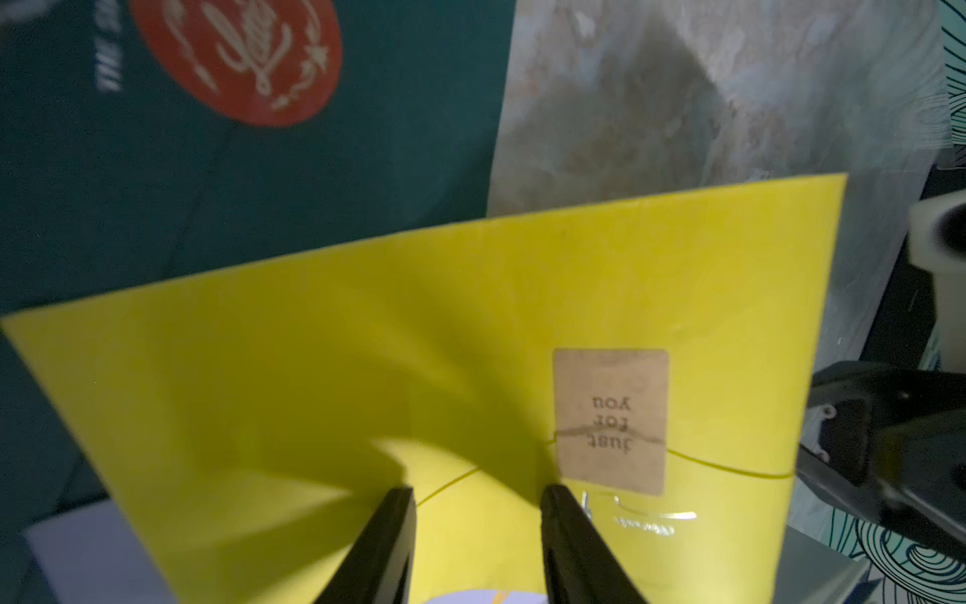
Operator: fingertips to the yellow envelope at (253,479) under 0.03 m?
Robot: no
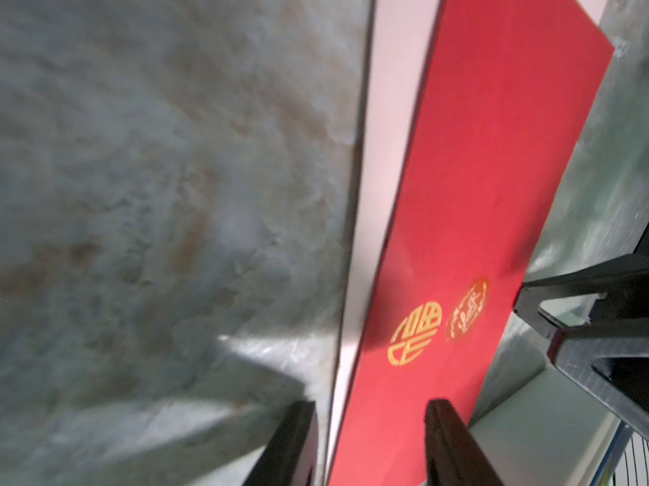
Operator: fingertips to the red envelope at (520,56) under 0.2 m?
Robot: yes
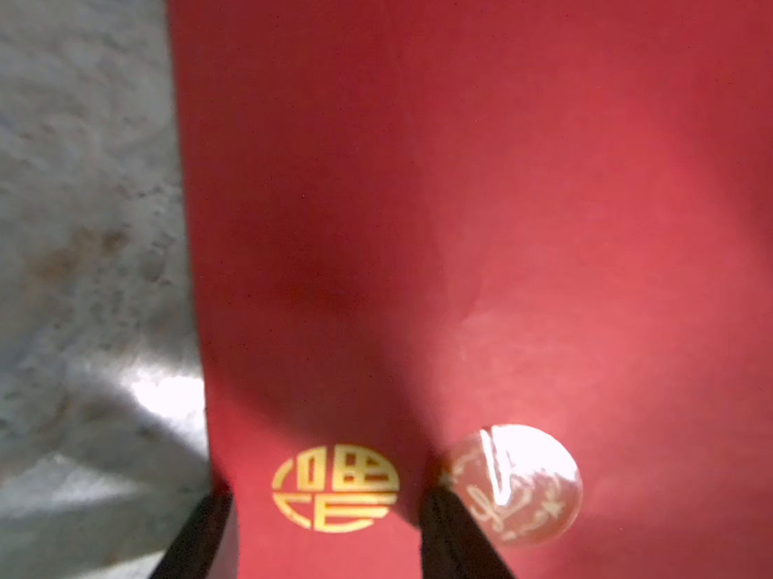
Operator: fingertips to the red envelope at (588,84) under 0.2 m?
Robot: yes
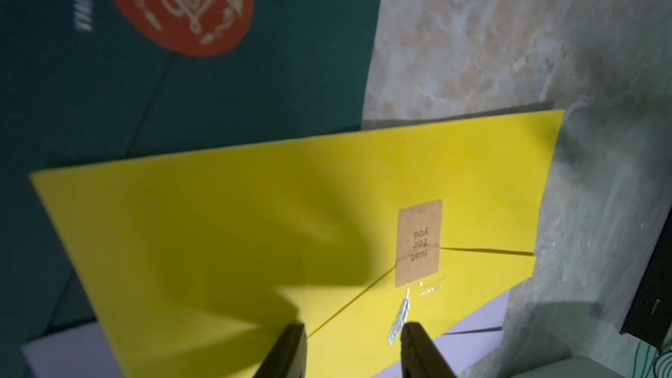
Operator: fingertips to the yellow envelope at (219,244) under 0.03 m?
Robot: no
